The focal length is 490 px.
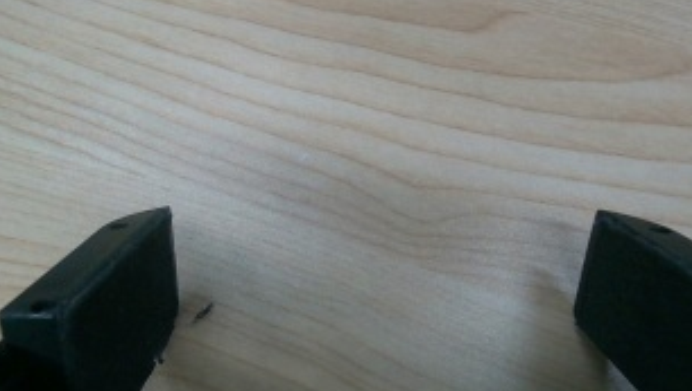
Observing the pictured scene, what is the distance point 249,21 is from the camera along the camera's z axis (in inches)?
5.65

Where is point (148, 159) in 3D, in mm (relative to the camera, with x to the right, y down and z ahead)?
(-49, -9, 121)

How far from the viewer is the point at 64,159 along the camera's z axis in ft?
0.395

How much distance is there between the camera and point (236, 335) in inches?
4.05

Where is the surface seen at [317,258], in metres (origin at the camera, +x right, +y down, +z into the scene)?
(-0.006, 0.014, 0.111)

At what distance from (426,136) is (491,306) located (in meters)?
0.045

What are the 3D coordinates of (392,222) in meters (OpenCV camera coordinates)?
(0.011, 0.006, 0.115)

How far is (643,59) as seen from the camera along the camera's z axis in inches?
5.56

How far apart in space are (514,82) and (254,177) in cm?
7.4

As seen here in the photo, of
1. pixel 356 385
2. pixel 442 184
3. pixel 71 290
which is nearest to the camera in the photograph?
pixel 71 290

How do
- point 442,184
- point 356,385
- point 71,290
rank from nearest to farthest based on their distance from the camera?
point 71,290 < point 356,385 < point 442,184

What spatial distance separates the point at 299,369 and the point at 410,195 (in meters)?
0.047

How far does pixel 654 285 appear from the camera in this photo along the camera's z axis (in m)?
0.075

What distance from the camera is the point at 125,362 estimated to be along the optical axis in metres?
0.072

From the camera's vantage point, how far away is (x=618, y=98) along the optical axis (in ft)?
0.442

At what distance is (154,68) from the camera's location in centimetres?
13.4

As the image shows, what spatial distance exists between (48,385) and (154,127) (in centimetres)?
7.8

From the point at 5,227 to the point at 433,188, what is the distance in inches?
3.99

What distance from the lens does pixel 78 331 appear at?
6.0 cm

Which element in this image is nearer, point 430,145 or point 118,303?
point 118,303

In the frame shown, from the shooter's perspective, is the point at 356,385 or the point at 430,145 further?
the point at 430,145

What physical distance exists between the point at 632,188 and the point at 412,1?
0.262 feet
